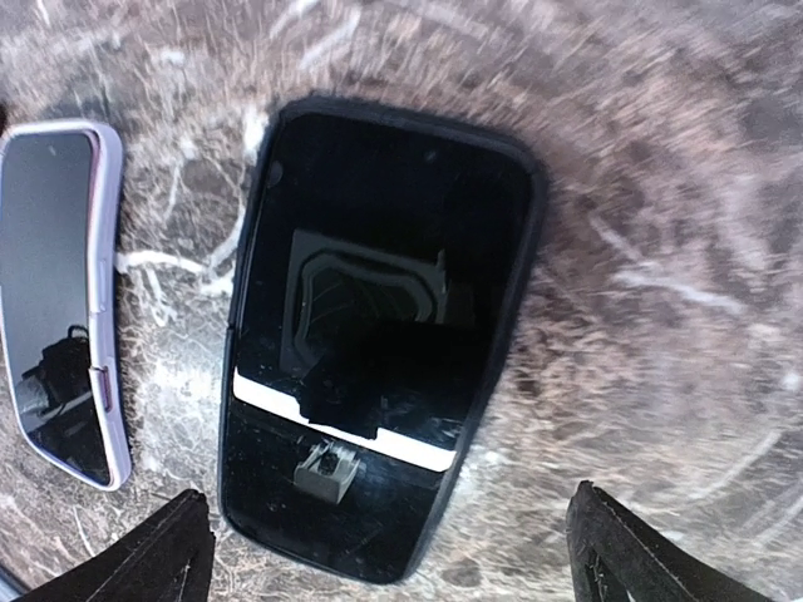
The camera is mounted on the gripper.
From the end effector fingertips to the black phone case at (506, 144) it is 3.9 inches.
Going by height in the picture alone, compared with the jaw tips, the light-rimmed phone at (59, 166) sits higher.
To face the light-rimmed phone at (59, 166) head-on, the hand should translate 4.7 inches left and 3.2 inches up.
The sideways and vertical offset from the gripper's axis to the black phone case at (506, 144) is 1.2 inches right and 3.1 inches up.
